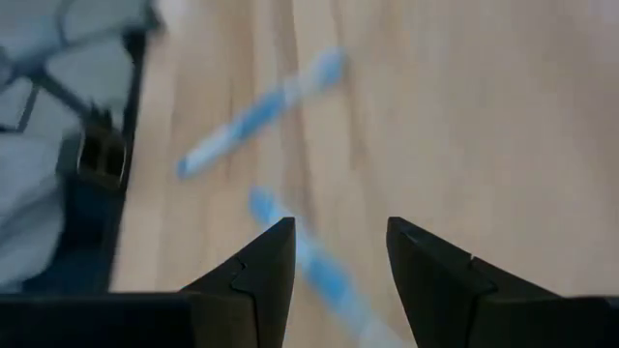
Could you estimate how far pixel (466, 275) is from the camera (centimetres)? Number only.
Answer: 6.4
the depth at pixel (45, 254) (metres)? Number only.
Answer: 0.296
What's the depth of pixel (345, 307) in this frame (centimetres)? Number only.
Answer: 21.4
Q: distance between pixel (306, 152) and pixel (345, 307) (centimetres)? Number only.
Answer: 12.7
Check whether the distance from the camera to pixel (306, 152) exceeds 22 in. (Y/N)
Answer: N
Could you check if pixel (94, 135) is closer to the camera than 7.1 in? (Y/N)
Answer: N
